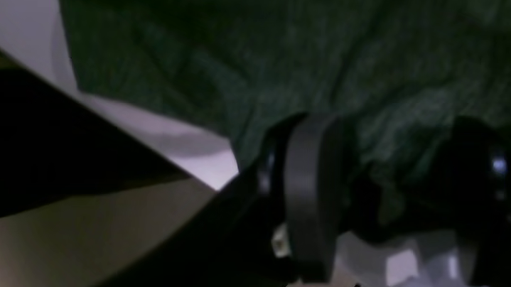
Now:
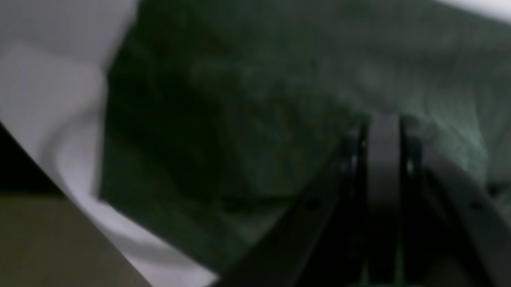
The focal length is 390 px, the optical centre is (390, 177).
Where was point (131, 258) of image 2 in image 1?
[166, 158]
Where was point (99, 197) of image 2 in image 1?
[111, 100]
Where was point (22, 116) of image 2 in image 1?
[19, 44]
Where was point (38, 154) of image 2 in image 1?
[47, 80]
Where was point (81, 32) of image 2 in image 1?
out of view
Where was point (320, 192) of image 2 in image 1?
on the gripper
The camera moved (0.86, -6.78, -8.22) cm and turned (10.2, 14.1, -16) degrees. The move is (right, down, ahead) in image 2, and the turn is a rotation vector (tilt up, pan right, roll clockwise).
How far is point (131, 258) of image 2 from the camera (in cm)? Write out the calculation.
Same point in image 1: (166, 158)
Lens distortion: small
Without the rotation = (166, 158) rotated by (-10.2, -14.1, 16) degrees = (25, 142)
Shift in y = 142 - 258 = -116 px
Pixels from centre = 142 - 177 = -35 px
Depth = (focal length * move down - pixels from centre * move ahead) / shift = (390 * (-6.78) - (-35) * (-8.22)) / (-116) = (-2644.2 - 287.7) / (-116) = -2931.9 / (-116) = 25.3 cm
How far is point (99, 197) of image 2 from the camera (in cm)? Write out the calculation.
Same point in image 1: (111, 100)
Lens distortion: small
Without the rotation = (111, 100) rotated by (-10.2, -14.1, 16) degrees = (-18, 58)
Shift in y = 58 - 197 = -139 px
Pixels from centre = 58 - 177 = -119 px
Depth = (focal length * move down - pixels from centre * move ahead) / shift = (390 * (-6.78) - (-119) * (-8.22)) / (-139) = (-2644.2 - 978.18) / (-139) = -3622.38 / (-139) = 26.1 cm
